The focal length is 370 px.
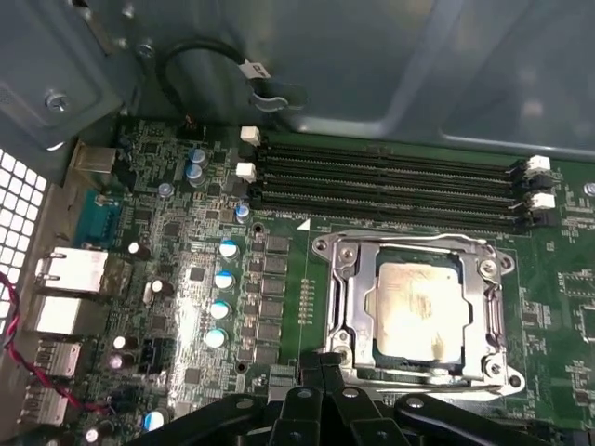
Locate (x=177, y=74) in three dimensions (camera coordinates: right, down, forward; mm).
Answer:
(-53, -69, 166)

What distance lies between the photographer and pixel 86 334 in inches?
5.99

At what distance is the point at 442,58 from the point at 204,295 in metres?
0.146

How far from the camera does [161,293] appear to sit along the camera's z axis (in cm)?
16.8

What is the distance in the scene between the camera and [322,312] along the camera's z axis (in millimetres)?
175

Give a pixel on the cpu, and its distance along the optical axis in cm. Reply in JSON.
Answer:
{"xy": [419, 310], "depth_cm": 17.0}

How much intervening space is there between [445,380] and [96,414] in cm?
15.2

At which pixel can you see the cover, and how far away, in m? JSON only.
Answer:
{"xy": [488, 307], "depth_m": 0.174}

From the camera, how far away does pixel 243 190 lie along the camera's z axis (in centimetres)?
17.1

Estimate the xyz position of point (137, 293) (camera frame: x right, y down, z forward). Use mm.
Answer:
(-75, 31, 174)

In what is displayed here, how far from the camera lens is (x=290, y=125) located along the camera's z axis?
0.659ft

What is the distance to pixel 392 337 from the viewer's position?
166mm

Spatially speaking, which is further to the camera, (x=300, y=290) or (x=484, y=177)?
(x=484, y=177)

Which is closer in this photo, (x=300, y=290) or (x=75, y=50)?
(x=75, y=50)

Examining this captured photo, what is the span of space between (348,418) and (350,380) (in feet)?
0.224

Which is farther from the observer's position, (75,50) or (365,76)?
(365,76)

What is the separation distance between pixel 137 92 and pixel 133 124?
1.61 inches

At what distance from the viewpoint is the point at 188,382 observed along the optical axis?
163 mm

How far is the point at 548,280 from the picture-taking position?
0.184m
